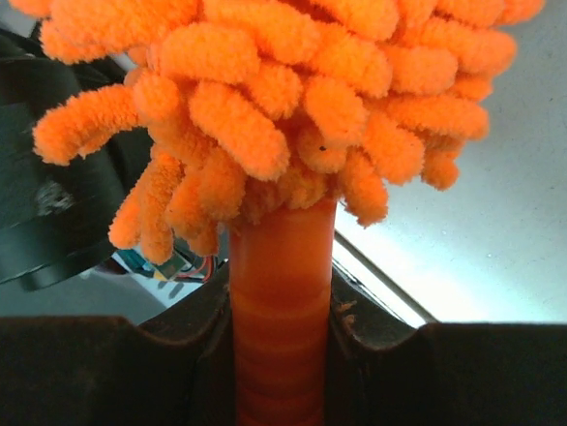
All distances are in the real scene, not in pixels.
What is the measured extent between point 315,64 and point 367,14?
0.011 m

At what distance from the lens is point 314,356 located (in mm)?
91

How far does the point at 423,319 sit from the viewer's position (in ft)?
0.823

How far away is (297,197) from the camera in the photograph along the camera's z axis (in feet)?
0.244

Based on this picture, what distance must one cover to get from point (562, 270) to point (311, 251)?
0.214 metres

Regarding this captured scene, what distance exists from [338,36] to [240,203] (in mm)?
33

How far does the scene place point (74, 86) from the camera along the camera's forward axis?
145 millimetres

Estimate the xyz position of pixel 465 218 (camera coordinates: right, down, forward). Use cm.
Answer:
(10.9, 0.3, 22.8)

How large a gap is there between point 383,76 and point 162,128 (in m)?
0.039

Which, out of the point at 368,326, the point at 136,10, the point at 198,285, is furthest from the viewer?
the point at 198,285

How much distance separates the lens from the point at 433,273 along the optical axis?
9.49 inches

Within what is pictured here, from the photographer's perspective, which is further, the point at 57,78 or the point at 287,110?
the point at 57,78

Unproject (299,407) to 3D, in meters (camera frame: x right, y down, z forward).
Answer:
(0.004, 0.048, 0.095)

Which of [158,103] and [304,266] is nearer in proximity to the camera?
[158,103]

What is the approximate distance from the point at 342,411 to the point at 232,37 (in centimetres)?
7.0

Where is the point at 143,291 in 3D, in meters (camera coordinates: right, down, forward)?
(-0.106, 0.060, 0.291)

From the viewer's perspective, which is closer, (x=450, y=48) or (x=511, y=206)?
(x=450, y=48)

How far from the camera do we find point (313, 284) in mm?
87

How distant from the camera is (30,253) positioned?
0.126 m

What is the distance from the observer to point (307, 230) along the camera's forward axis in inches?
3.20

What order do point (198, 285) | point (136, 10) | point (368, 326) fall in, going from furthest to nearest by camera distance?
1. point (198, 285)
2. point (368, 326)
3. point (136, 10)

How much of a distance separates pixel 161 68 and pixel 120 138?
0.465 feet

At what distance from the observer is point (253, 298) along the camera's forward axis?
87mm
